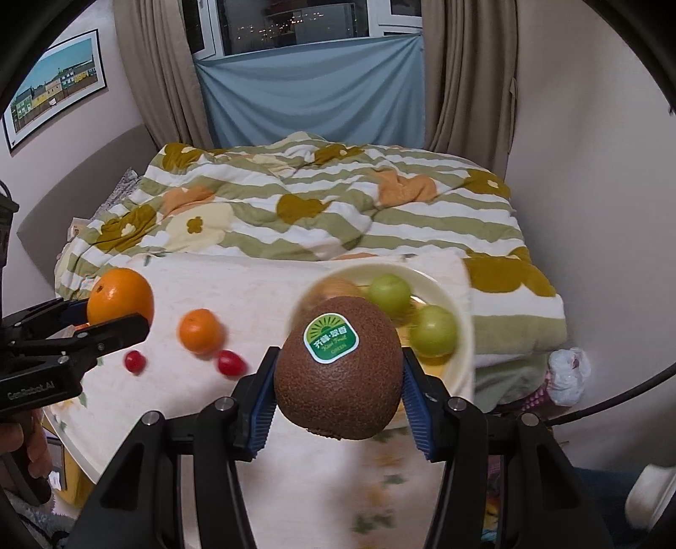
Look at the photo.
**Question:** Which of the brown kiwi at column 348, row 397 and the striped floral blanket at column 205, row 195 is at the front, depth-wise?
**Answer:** brown kiwi

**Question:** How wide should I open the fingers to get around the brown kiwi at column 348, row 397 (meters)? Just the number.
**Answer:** 0.048

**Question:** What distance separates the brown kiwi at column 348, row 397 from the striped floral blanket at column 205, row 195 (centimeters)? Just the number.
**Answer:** 103.1

